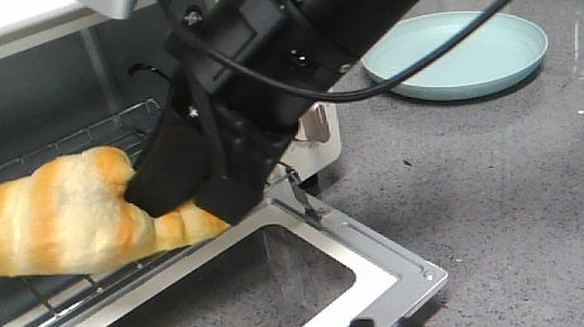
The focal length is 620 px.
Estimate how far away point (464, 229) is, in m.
0.443
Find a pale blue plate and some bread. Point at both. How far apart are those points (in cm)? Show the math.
Pale blue plate: pixel (506, 48), depth ≈ 66.0 cm
Bread: pixel (62, 219), depth ≈ 30.0 cm
Offset in the image plane ≈ 32.5 cm
Depth offset = 66.0 − 30.0 = 36.0 cm
Straight-line distance = √(offset in the image plane² + depth offset²) = √(32.5² + 36.0²) = 48.5 cm
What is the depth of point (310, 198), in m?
0.438
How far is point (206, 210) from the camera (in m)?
0.307
